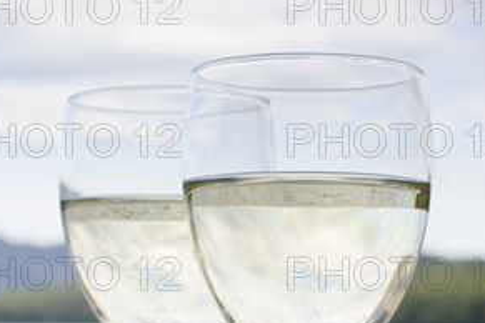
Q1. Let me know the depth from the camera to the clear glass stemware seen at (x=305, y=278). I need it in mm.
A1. 625 mm from the camera.

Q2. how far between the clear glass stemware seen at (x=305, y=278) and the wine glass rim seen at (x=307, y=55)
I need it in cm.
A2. roughly 6.8 cm

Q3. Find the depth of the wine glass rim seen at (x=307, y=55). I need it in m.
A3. Somewhere near 0.638 m.

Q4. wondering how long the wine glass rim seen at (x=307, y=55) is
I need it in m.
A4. Approximately 0.071 m.

